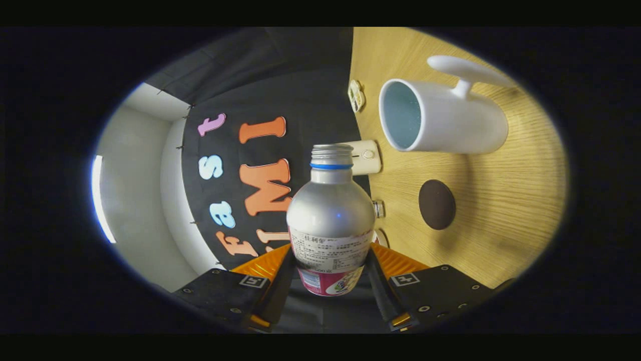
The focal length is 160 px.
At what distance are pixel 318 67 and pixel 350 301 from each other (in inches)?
64.79

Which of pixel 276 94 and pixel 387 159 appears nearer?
pixel 387 159

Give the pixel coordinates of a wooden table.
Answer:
[501, 200]

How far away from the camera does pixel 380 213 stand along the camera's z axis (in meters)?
0.538

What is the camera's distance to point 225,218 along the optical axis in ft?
2.926

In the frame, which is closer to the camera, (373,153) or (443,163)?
(443,163)

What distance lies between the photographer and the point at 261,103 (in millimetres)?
757

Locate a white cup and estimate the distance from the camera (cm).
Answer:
(445, 122), 9.1 cm

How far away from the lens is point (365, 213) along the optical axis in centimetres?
10.3

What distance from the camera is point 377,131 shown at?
1.423 ft

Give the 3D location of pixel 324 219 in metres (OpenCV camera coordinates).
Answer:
(0.000, 0.022, 0.095)

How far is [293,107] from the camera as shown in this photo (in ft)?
2.485

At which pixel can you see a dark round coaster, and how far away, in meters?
[437,204], 0.232 meters

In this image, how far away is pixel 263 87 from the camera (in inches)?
28.76

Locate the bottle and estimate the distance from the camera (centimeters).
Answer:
(331, 220), 9.5 centimeters

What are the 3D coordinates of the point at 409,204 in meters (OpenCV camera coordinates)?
(0.199, 0.047, 0.344)

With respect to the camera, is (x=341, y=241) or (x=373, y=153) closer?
(x=341, y=241)

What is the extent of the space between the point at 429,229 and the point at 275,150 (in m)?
0.780

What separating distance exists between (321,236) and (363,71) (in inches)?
20.17

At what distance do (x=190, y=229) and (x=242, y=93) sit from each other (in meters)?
1.397

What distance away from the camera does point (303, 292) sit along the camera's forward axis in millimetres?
920
